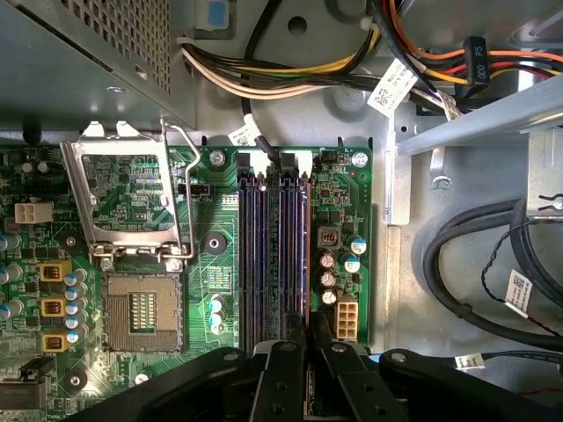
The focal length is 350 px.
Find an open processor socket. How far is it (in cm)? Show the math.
Position in the image: (142, 312)
Edge pixels: (105, 312), (181, 312)
Size in pixels = 181 - 105 = 76 px
Physical size ≈ 4.0 cm
Depth = focal length × physical size / size in pixels = 350 × 4.0 / 76 = 18.4 cm
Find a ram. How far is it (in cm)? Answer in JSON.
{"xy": [305, 254], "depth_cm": 16.5}
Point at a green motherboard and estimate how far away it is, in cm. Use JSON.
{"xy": [342, 212], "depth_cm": 17.7}
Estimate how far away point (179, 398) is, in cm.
8.7
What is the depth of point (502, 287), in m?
0.192
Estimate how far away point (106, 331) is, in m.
0.179
